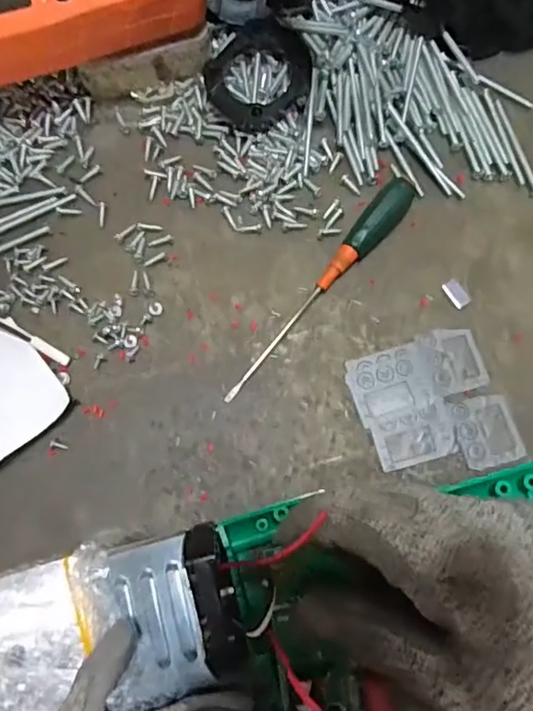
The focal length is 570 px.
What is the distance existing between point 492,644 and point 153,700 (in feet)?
0.44

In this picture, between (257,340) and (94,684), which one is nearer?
(94,684)

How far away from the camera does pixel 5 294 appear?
11.61 inches

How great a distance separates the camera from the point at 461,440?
0.28 meters

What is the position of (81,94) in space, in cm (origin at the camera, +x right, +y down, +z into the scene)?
(-10.6, -14.9, 32.1)

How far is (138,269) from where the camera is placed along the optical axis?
0.30 m

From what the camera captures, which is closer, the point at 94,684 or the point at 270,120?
the point at 94,684

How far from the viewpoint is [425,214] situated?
311 millimetres

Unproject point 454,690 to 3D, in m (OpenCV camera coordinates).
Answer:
(0.059, 0.105, 0.180)

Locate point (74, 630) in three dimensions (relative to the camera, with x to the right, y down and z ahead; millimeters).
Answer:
(-78, 112, 235)

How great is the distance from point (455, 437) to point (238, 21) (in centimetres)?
25.3

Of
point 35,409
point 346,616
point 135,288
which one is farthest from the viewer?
point 135,288

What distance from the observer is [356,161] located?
1.034 feet

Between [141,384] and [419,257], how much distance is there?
162 mm

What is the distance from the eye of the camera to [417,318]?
0.30 m

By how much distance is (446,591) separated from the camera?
17.4cm

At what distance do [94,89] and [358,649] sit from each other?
30.3cm

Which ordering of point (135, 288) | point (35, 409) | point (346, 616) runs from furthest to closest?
1. point (135, 288)
2. point (35, 409)
3. point (346, 616)

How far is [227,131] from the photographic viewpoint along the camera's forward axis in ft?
1.04

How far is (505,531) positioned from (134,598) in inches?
5.82

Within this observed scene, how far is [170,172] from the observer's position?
314 mm

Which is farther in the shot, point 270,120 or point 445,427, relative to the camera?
point 270,120

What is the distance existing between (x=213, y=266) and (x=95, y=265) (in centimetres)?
6.3
